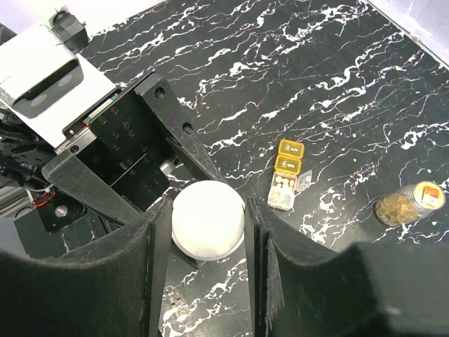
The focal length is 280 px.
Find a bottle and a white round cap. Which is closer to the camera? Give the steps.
Bottle: at (412, 203), depth ≈ 36.3 cm
White round cap: at (208, 217), depth ≈ 14.4 cm
Comparison: 14.4 < 36.3
Closer: white round cap
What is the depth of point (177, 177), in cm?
47.5
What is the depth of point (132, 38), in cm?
59.3
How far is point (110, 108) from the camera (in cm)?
18.5
